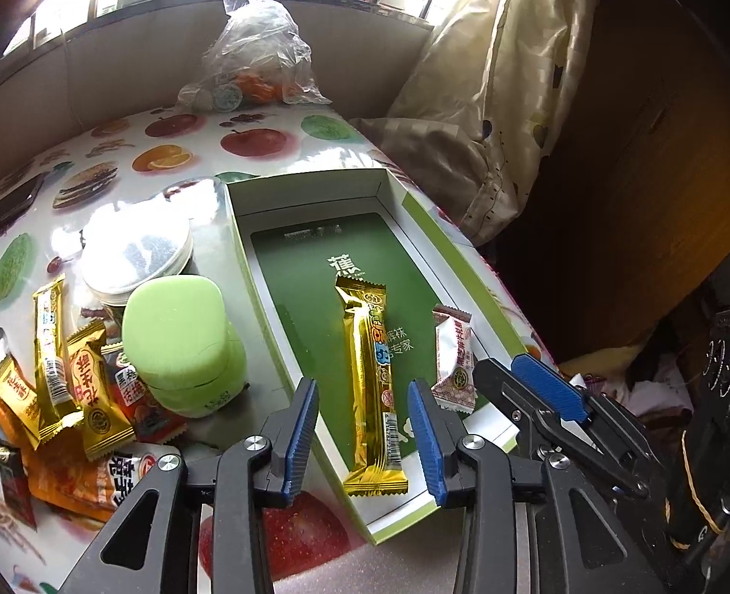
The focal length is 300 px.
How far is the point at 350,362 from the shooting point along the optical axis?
17.8cm

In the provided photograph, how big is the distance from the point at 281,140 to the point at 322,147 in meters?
0.053

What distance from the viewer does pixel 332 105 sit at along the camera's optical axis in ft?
1.828

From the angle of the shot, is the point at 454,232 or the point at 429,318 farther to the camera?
the point at 454,232

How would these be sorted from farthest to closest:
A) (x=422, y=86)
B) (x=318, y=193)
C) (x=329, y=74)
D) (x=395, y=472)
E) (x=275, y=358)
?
(x=422, y=86) > (x=329, y=74) > (x=318, y=193) > (x=275, y=358) > (x=395, y=472)

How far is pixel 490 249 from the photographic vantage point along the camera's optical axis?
0.706 metres

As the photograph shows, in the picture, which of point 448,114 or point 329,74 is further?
point 448,114

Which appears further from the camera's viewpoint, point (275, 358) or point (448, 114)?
point (448, 114)

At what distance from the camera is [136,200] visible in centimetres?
20.9

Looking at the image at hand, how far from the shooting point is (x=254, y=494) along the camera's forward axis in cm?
5.8

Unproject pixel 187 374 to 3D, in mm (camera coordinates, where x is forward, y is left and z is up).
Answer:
(96, 68, -29)

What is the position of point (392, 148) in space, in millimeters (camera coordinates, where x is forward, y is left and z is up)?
(557, -58, 308)

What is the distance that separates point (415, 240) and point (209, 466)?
0.226 metres

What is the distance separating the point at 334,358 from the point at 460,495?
12.5 centimetres

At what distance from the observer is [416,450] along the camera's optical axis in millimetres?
156

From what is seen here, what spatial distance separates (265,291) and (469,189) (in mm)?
523

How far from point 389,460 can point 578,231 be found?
83.1 cm

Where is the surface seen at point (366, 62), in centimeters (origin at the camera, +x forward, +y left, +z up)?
(50.1, -0.7, 51.9)

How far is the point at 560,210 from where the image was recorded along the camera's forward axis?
64.7cm

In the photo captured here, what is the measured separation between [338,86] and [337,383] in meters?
0.624

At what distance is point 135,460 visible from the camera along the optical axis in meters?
0.104

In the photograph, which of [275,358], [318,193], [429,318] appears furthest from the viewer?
[318,193]

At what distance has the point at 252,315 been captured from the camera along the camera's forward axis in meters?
0.181
